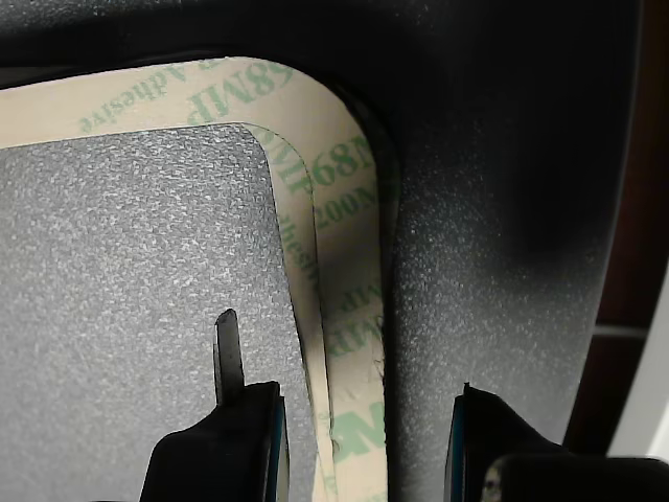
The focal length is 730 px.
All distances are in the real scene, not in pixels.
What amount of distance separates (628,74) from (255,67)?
6.8cm

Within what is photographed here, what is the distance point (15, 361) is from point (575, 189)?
0.439 ft

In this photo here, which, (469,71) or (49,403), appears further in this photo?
(49,403)

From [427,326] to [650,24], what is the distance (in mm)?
78

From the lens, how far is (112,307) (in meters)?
0.15

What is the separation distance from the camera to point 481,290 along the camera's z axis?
145 mm

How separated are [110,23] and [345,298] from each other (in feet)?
0.22

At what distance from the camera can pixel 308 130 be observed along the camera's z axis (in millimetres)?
112

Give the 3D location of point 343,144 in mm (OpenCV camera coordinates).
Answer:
(0, -19, 113)

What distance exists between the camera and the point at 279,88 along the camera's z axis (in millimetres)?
108

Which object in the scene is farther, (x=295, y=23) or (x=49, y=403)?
(x=49, y=403)

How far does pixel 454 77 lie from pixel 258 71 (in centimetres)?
3.6

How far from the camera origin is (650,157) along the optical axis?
0.423 feet

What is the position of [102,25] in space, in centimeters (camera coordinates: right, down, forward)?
(-4.5, -4.4, 11.8)

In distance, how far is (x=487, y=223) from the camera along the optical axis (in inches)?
5.41

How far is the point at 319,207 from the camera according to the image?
119 mm

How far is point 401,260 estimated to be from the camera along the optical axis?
14.2 cm

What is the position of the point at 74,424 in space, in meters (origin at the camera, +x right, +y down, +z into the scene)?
(-0.069, 0.040, 0.167)

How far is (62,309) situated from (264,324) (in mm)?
47

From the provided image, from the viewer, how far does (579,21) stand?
0.12 metres
